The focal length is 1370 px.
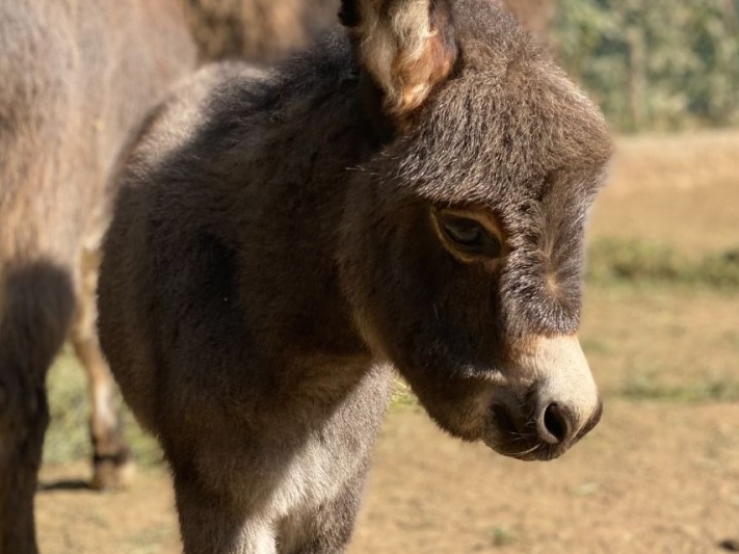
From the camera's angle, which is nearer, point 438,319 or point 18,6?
point 438,319

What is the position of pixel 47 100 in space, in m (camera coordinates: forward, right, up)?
(5.02, -1.18, 0.65)

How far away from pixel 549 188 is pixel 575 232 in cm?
13

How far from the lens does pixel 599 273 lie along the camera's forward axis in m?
9.88

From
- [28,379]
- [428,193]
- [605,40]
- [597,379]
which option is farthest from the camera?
[605,40]

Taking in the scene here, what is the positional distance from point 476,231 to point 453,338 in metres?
0.26

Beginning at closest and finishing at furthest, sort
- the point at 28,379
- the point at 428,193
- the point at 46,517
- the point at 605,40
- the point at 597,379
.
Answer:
the point at 428,193 < the point at 28,379 < the point at 46,517 < the point at 597,379 < the point at 605,40

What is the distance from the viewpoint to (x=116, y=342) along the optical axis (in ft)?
13.1

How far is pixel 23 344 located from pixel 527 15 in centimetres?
576

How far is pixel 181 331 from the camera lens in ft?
11.8

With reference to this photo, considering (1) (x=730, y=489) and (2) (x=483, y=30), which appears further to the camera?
(1) (x=730, y=489)

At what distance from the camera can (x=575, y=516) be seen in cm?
543

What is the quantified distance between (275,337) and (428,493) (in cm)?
253

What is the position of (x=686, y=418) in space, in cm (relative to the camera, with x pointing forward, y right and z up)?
(665, 155, -69)

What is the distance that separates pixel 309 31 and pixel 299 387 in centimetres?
527

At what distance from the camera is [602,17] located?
13.3 metres

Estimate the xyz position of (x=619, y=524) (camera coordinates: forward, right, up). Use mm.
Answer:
(5294, 973, -961)

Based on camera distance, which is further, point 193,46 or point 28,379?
point 193,46

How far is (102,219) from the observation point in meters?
5.32

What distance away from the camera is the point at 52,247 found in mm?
4926

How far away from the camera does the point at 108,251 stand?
417cm

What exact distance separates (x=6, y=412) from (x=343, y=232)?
1.94 m

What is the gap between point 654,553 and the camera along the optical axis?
4.96m
